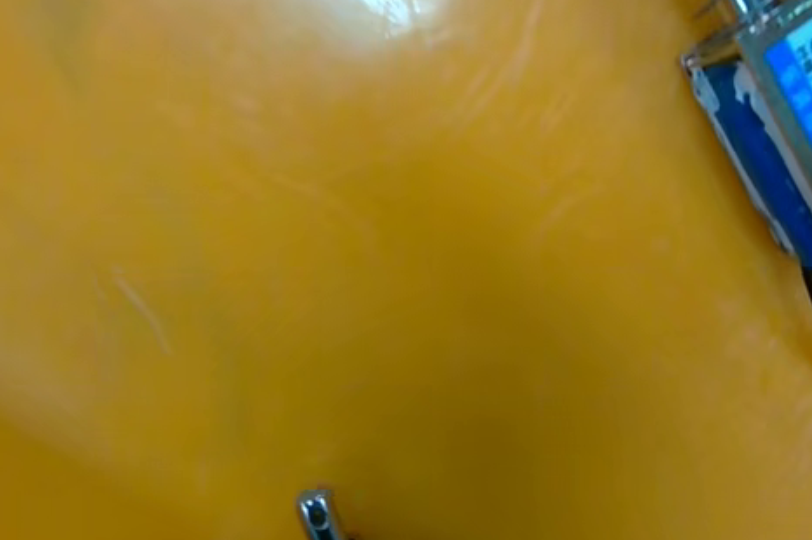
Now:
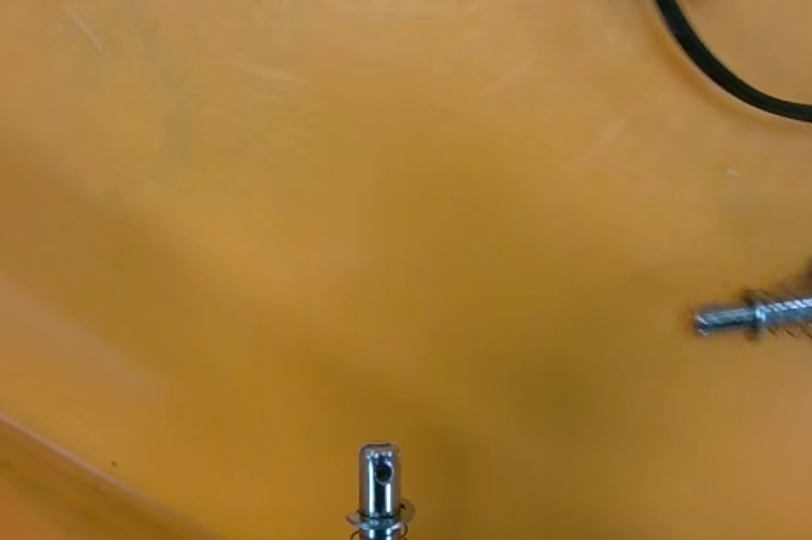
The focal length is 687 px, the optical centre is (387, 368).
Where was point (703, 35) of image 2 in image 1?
out of view
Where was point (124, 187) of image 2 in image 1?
[158, 468]
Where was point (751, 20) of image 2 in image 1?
out of view
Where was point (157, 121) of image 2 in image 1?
[205, 398]
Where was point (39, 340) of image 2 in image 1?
out of view
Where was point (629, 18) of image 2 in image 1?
[777, 314]
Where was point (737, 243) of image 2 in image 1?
out of view
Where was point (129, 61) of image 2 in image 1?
[177, 332]
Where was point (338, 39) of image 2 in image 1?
[433, 321]
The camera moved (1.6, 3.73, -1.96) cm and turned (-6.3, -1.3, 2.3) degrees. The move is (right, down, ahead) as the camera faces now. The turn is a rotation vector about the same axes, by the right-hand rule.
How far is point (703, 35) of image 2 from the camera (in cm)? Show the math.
In image 1: out of view, so can't triangulate
Depth ≈ 11.1 cm
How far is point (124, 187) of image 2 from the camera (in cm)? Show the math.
In image 1: (158, 468)
Lens distortion: small
Corrected for the turn = (158, 468) rotated by (6.3, 1.3, -2.3) degrees = (180, 400)
Disparity in y = 400 − 187 = 213 px
Pixels from centre = 400 − 368 = 32 px
Depth = (focal length × move down − pixels from centre × move ahead) / disparity = (687 × 3.73 − 32 × (-1.96)) / 213 = (2562.51 − (-62.72)) / 213 = 2625.23 / 213 = 12.3 cm
